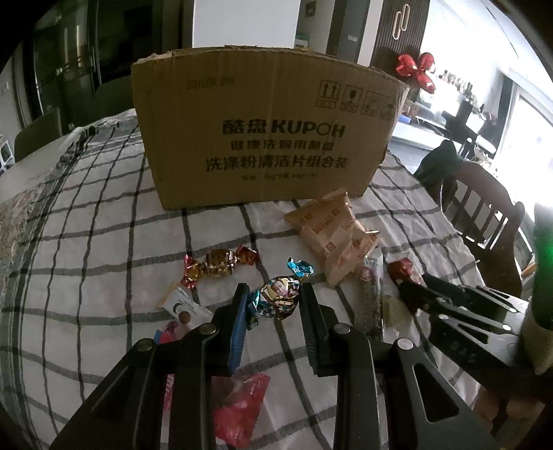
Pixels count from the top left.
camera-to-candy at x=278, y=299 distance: 11 centimeters
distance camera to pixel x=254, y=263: 18 centimeters
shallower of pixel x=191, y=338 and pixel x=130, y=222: pixel x=191, y=338
